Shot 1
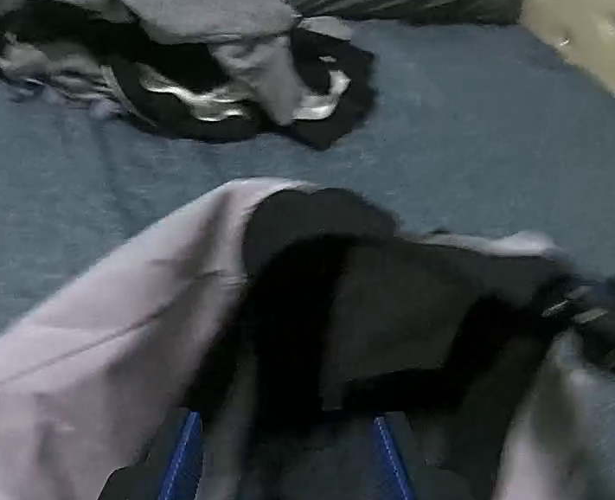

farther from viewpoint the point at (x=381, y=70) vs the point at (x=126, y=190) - the point at (x=381, y=70)
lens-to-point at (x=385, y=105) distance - 73.1 cm
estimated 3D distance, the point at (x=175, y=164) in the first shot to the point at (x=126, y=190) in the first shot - 6.9 cm
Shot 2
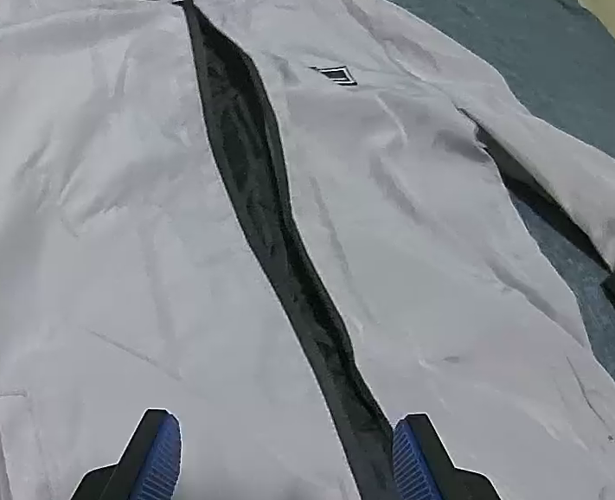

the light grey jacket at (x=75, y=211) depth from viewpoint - 25.6 cm
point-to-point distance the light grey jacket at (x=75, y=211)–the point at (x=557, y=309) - 33.3 cm
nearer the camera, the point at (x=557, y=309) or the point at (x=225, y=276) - the point at (x=225, y=276)
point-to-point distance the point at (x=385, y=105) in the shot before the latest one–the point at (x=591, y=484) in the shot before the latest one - 55.6 cm
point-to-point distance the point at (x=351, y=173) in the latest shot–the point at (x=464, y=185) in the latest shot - 10.7 cm
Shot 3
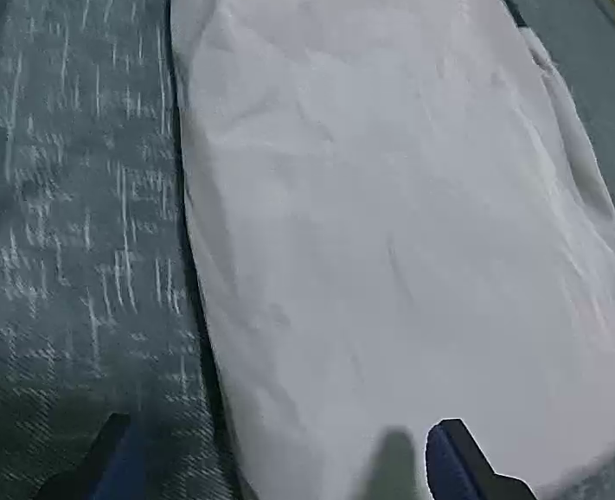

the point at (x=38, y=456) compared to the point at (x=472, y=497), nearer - the point at (x=472, y=497)
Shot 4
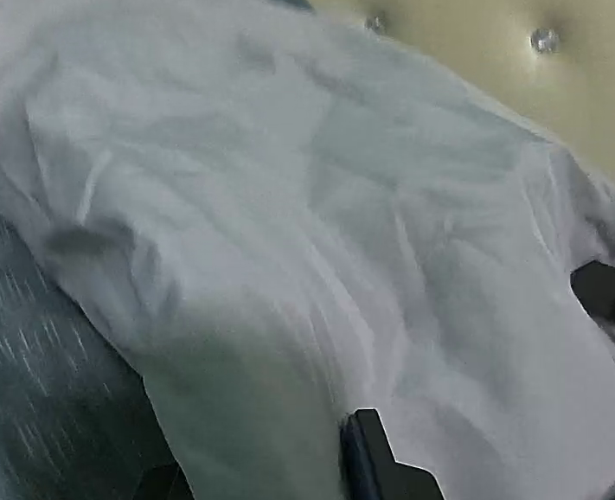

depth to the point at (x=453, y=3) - 34.8 cm
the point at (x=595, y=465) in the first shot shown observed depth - 37.2 cm
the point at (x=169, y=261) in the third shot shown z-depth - 17.1 cm
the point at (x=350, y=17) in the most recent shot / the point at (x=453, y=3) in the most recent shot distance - 9.2 cm
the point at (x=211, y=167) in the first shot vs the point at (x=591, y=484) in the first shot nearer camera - the point at (x=591, y=484) in the first shot
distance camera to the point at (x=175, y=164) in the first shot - 55.4 cm
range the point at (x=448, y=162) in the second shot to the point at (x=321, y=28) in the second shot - 17.0 cm
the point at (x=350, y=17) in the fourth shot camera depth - 40.7 cm
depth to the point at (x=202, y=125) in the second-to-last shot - 17.8 cm
